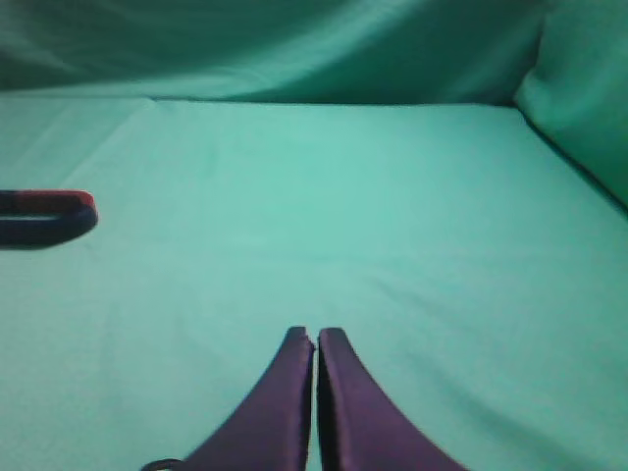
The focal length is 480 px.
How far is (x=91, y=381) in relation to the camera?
0.909 feet

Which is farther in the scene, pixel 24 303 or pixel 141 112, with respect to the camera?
pixel 141 112

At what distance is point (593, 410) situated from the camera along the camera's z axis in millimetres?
267

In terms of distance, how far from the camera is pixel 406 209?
16.81 inches

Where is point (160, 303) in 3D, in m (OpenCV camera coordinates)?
(-0.106, 0.059, 0.330)

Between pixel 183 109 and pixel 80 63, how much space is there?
0.166m

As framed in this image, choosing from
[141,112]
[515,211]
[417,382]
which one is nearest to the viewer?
[417,382]

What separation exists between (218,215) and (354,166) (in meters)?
0.153

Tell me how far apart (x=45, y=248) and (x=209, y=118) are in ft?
0.874

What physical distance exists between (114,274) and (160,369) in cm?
10.1

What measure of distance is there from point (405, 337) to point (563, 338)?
100 mm

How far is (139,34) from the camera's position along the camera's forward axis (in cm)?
61.6

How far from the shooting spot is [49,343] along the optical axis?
0.300 m

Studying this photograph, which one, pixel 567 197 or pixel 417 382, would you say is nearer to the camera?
pixel 417 382

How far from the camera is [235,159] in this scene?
0.503m

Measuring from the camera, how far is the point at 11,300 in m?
0.330

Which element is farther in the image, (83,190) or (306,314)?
(83,190)

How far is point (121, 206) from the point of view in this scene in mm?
429

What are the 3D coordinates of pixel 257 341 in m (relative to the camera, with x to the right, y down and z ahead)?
(-0.037, 0.078, 0.303)

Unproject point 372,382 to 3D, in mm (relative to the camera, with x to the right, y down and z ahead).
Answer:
(10, 30, 89)

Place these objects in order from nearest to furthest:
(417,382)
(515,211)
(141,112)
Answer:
1. (417,382)
2. (515,211)
3. (141,112)

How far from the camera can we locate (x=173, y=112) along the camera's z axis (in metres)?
0.600

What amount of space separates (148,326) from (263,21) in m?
0.417
